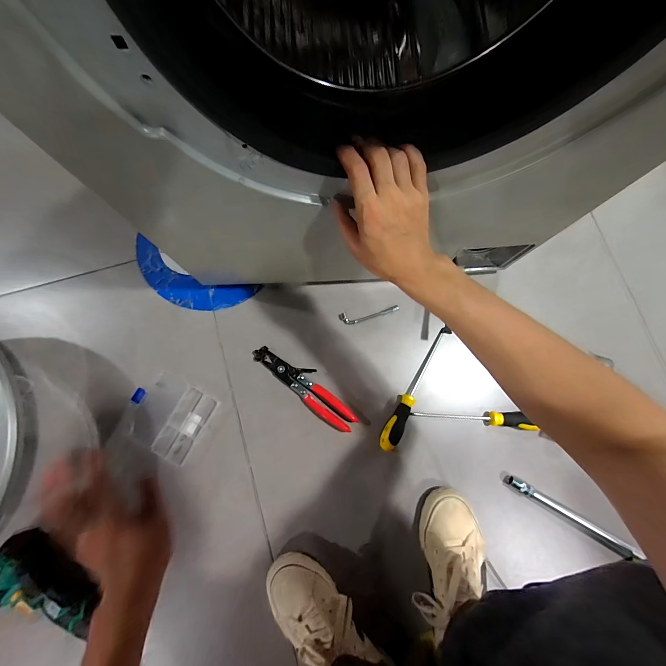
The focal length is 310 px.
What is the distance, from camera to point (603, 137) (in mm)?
312

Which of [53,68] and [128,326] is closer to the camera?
[53,68]

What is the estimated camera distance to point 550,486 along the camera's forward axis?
53.6cm

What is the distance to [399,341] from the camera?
1.957 ft

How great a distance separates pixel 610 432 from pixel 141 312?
0.70 m

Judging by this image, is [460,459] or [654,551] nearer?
[654,551]

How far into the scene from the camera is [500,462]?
0.56 metres

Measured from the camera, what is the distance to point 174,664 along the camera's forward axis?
49.3cm

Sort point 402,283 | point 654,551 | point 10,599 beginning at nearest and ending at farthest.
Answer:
1. point 654,551
2. point 402,283
3. point 10,599

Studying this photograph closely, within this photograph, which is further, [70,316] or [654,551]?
[70,316]

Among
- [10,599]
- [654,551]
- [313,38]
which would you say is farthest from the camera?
[10,599]

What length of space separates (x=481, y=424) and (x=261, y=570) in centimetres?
45.5

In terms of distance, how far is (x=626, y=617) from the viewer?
0.642 feet

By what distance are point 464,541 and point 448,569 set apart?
0.165 feet

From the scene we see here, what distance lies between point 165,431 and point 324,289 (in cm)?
38.0

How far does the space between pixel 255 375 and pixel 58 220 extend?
22.06 inches

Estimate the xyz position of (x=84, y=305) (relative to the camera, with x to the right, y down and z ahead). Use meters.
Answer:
(-0.475, -0.053, 0.591)

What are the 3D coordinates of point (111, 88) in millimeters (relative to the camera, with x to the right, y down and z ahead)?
(-154, -170, 216)

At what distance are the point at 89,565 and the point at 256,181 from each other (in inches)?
16.68

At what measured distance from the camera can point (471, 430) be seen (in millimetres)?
569

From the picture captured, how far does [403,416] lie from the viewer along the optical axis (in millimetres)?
553

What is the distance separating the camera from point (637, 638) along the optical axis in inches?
7.34

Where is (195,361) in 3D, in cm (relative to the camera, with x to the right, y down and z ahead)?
(-25.9, 5.4, 58.3)
